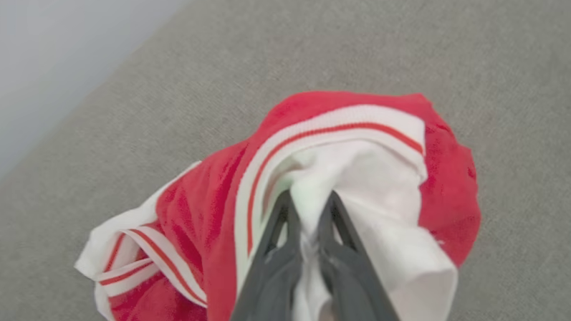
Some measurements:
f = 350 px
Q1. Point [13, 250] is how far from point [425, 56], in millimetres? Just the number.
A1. 394

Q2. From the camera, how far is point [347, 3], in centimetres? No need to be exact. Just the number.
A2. 35

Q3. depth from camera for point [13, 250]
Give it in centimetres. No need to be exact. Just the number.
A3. 30

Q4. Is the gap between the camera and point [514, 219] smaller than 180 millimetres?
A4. No.

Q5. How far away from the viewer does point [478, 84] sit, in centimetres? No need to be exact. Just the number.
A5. 30

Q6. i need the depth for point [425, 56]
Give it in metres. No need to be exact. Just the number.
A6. 0.31

